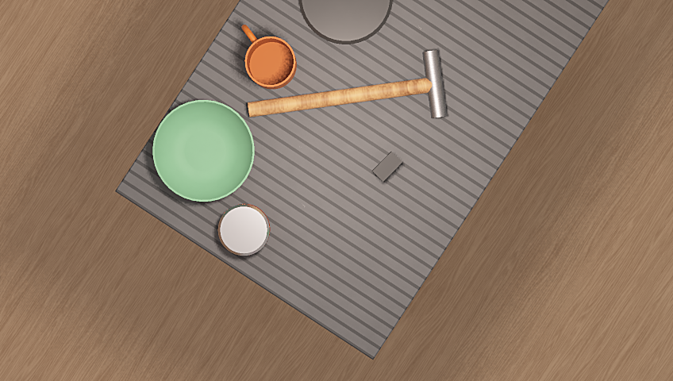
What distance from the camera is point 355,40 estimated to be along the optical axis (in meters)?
2.86

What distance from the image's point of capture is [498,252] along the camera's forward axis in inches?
148.14

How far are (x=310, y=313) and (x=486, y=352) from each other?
96.5 cm

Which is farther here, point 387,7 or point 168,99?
point 168,99

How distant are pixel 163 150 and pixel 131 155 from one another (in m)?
0.91

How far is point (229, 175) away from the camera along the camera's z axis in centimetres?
287.1

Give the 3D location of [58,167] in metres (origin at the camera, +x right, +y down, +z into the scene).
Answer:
(-0.603, -0.049, 3.759)

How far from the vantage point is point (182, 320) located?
12.352ft

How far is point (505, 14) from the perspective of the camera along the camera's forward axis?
2.88 meters

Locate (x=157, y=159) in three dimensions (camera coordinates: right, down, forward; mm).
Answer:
(-294, -50, 2848)

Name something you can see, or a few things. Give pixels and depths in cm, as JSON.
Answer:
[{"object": "can", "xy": [244, 229], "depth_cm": 285.0}, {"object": "mug", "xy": [270, 61], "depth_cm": 287.6}]

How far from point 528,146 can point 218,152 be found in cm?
107.2

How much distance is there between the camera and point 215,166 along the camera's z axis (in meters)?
2.88

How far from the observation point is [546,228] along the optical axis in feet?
12.34

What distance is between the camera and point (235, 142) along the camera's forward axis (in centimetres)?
287.4

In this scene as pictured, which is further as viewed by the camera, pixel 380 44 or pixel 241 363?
pixel 241 363

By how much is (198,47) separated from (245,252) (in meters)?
1.00
